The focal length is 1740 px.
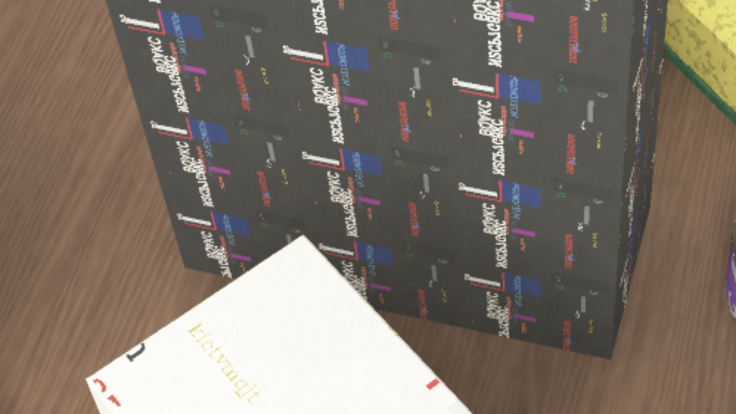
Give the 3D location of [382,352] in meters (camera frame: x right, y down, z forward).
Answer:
(0.004, 0.035, 0.417)

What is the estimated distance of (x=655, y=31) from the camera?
51.7 cm

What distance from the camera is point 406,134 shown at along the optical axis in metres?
0.52

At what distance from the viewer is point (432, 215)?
554 millimetres

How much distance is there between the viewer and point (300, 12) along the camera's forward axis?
49.0 centimetres

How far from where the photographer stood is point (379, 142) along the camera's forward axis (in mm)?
530

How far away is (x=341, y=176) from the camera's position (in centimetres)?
55.1

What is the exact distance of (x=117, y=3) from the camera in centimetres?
51.3

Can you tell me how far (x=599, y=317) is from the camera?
0.57 meters

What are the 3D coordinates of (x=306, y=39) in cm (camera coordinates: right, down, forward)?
(-1.8, -4.8, 49.9)

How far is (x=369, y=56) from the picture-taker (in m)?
0.50
